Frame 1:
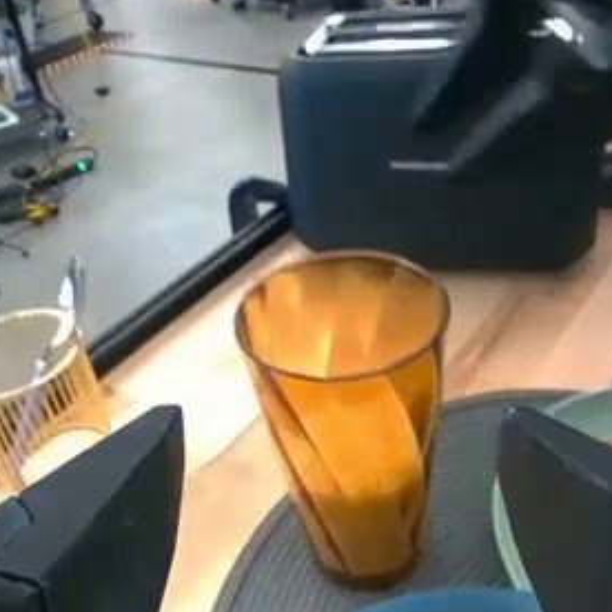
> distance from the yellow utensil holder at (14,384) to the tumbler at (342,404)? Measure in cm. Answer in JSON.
{"estimate_cm": 21.8}
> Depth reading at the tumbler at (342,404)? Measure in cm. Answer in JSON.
{"estimate_cm": 27.9}
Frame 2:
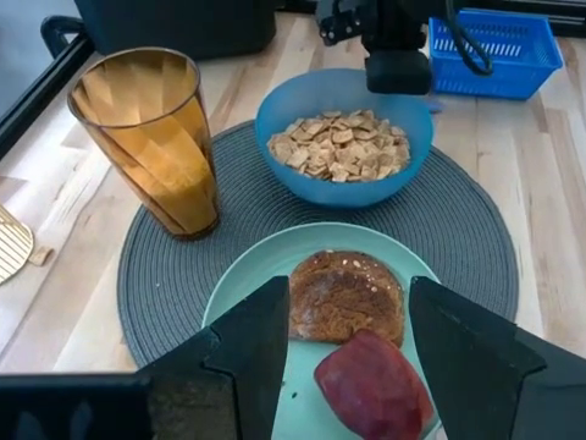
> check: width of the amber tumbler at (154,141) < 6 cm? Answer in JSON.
{"estimate": false}
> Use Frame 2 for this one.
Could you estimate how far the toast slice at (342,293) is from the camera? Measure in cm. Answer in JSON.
{"estimate_cm": 32.4}
